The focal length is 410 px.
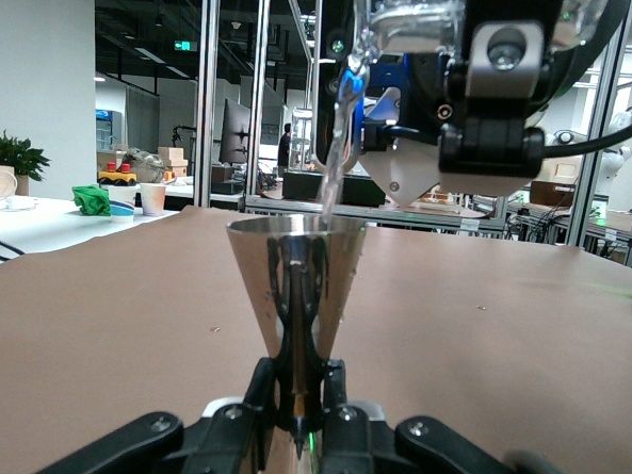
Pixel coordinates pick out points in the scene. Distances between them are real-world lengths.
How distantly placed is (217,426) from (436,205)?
2.147 m

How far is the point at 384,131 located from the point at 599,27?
117 millimetres

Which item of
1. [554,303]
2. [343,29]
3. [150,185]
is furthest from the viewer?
[150,185]

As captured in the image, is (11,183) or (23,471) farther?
(11,183)

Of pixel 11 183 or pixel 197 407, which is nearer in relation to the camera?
pixel 197 407

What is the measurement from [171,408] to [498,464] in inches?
10.13

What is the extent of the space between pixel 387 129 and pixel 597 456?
0.268m

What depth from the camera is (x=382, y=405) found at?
0.321 m

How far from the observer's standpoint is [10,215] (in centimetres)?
99.4

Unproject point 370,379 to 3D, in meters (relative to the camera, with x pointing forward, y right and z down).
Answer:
(0.359, 0.048, 0.125)

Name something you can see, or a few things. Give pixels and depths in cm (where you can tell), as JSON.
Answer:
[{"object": "cup", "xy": [408, 13], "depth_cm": 18.6}, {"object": "small stemmed glass", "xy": [296, 275]}]

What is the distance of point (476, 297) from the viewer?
0.635 meters

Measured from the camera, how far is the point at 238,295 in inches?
21.63

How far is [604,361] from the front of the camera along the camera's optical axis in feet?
1.427

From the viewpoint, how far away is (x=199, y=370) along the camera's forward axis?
0.352 meters

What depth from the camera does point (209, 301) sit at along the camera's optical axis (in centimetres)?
51.3

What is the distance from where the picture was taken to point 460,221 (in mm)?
1878

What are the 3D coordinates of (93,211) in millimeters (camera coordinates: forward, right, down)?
(1094, -585, -67)
